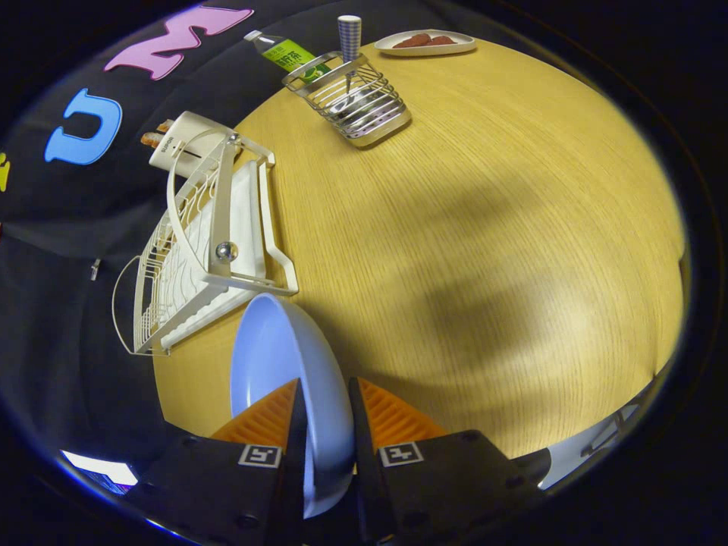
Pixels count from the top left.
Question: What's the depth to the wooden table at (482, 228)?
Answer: About 0.147 m

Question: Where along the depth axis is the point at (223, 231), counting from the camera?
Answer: About 0.162 m

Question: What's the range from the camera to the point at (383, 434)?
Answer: About 0.079 m

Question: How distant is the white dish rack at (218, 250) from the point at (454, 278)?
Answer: About 0.157 m

